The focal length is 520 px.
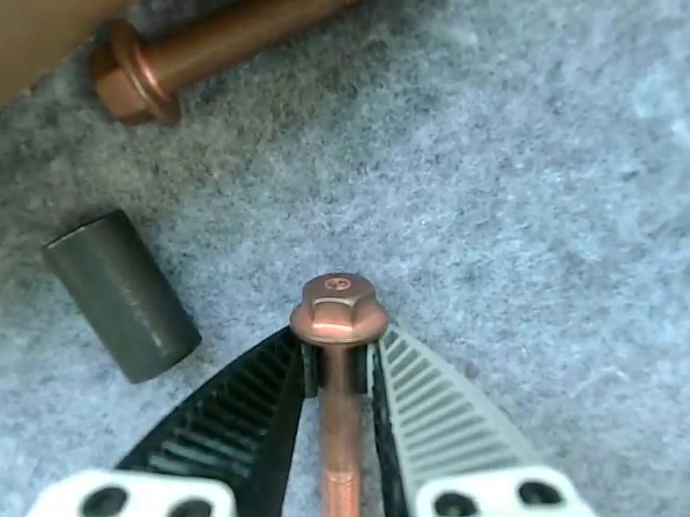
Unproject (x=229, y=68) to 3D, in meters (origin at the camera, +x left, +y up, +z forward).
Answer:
(0.022, 0.037, 0.101)

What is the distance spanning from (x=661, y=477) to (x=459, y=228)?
0.078 metres

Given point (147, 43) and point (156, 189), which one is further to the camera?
point (156, 189)

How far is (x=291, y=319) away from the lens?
0.108 meters

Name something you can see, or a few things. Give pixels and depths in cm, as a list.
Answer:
- copper bolt (338,320): 10.3 cm

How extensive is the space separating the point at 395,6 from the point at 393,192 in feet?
0.114

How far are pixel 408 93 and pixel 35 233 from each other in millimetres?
85

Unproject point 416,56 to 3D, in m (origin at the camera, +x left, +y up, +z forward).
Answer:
(-0.014, 0.038, 0.098)

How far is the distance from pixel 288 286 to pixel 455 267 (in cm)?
3.7

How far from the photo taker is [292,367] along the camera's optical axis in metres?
0.105

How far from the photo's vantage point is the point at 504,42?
0.097 m

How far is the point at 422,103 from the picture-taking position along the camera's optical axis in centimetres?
10.1

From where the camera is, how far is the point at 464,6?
95mm

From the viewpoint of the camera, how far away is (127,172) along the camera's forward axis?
11.0cm

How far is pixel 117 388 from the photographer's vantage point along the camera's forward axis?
0.409 ft

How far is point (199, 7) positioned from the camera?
9.8cm

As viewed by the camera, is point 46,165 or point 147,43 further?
point 46,165
